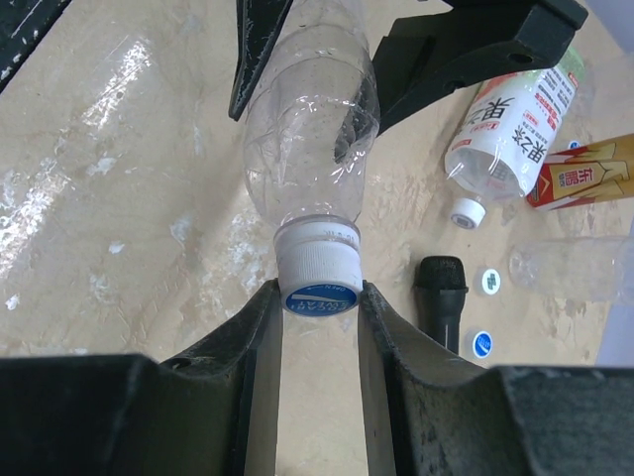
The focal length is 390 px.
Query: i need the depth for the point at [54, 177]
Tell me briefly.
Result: Close to 0.264 m.
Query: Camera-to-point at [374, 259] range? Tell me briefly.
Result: 0.377 m from the camera.
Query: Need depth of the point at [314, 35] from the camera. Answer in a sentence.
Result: The point at [314, 35] sits about 0.162 m away.
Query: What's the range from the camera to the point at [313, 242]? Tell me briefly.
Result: Estimated at 0.131 m.
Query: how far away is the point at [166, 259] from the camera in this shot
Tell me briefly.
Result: About 0.294 m from the camera.
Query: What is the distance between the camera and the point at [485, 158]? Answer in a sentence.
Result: I'd say 0.362 m.
